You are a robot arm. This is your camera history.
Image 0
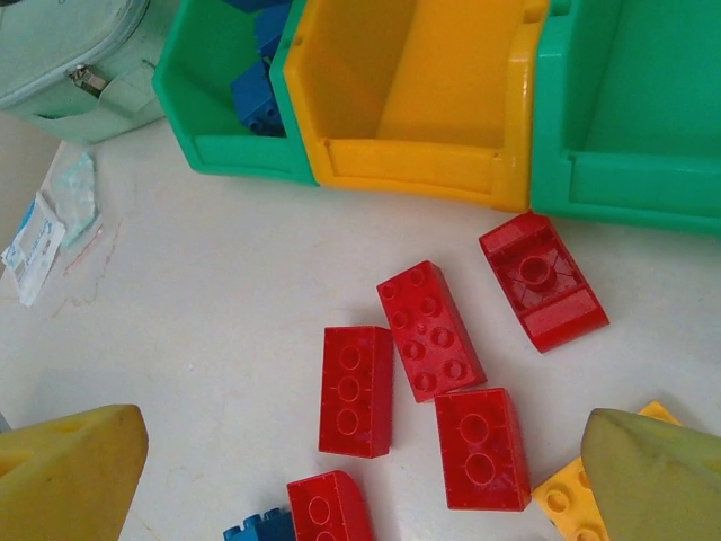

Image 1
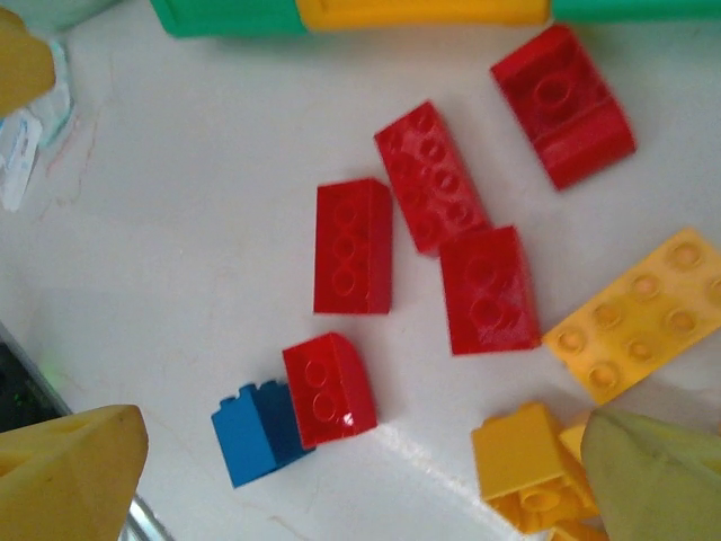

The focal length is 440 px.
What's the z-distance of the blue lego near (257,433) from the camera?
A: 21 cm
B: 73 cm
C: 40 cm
A
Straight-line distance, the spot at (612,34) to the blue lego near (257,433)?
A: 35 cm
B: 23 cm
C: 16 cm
B
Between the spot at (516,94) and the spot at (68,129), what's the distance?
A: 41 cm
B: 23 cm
A
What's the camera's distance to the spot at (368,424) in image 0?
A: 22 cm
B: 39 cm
A
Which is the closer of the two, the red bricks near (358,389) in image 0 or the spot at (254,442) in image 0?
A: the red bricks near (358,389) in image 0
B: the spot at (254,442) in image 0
A
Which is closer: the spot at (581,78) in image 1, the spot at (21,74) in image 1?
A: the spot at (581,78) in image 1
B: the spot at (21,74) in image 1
B
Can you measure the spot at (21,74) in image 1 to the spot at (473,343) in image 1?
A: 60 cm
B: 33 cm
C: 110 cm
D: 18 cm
D
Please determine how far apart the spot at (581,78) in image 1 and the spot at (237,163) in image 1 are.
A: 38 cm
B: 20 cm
B
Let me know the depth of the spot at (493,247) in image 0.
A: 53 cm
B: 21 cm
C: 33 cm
B
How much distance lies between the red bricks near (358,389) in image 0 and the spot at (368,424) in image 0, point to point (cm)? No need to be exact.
2 cm
